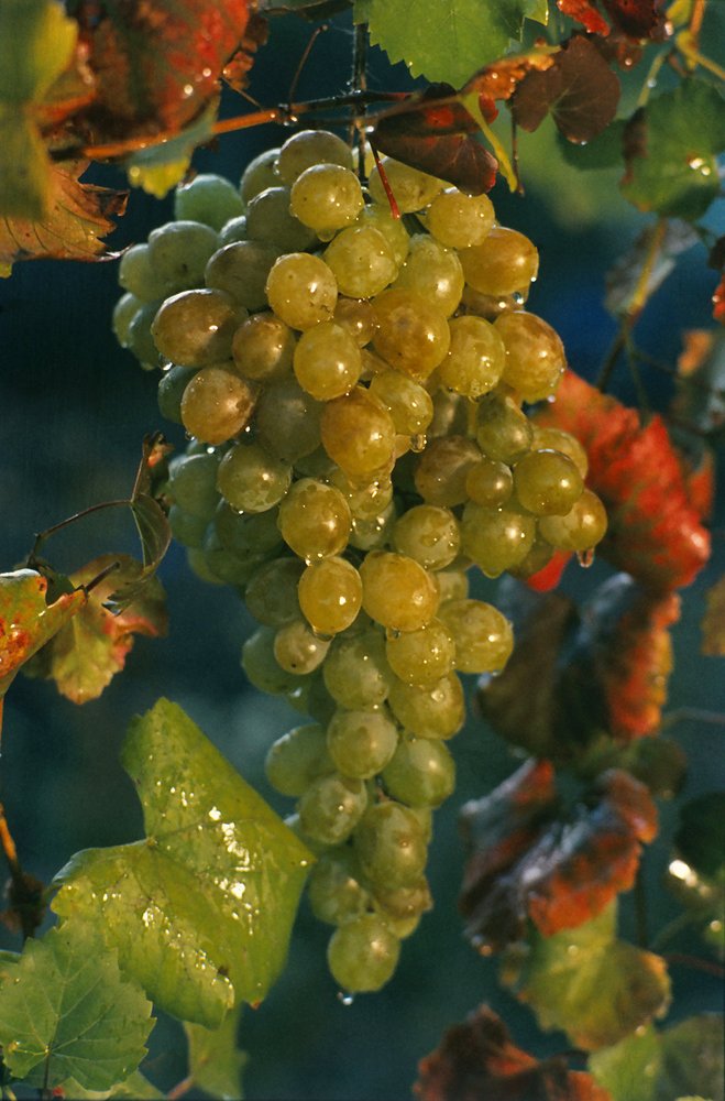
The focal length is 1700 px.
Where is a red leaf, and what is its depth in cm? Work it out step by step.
Location: (635, 486)
Edge pixels: (569, 371), (685, 582)
Apparent size = sqrt((685 - 569)^2 + (582 - 371)^2) = 241 px
Actual size ≈ 6.3 cm
Distance from the camera = focal length * actual size / apparent size = 1700 * 6.3 / 241 = 44.4 cm
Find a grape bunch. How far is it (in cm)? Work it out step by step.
Location: (359, 481)
Edge pixels: (326, 131), (392, 970)
Apparent size = sqrt((392 - 326)^2 + (970 - 131)^2) = 842 px
Actual size ≈ 17.8 cm
Distance from the camera = focal length * actual size / apparent size = 1700 * 17.8 / 842 = 35.9 cm
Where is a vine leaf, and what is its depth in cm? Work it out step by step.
Location: (191, 875)
Edge pixels: (163, 699), (213, 1027)
Apparent size = sqrt((213 - 163)^2 + (1027 - 699)^2) = 332 px
Actual size ≈ 7.2 cm
Distance from the camera = focal length * actual size / apparent size = 1700 * 7.2 / 332 = 36.9 cm
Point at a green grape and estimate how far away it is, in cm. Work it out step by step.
Location: (197, 327)
Edge pixels: (154, 341), (245, 311)
Apparent size = sqrt((245 - 154)^2 + (341 - 311)^2) = 96 px
Actual size ≈ 2.0 cm
Distance from the camera = focal length * actual size / apparent size = 1700 * 2.0 / 96 = 35.4 cm
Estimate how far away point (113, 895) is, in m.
0.356
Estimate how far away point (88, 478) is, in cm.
51.8
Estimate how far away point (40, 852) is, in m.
0.600
